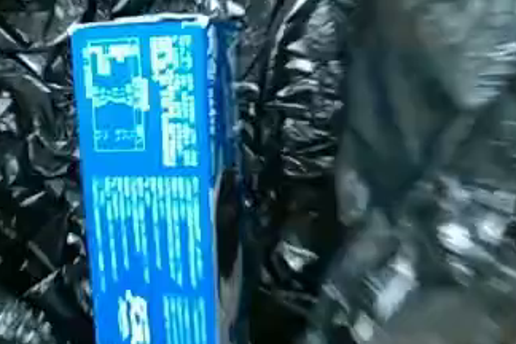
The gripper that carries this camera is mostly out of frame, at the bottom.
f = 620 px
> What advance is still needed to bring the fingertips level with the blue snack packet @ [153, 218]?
about 91 mm
